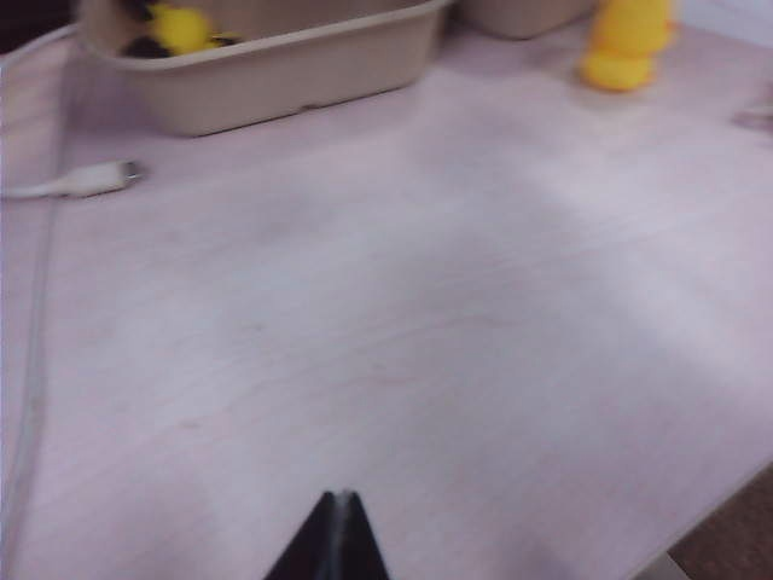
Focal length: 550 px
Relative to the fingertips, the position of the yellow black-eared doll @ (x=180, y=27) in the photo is higher.
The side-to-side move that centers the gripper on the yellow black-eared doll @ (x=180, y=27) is 104 millimeters left.
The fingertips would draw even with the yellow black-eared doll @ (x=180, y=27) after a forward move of 246 millimeters.
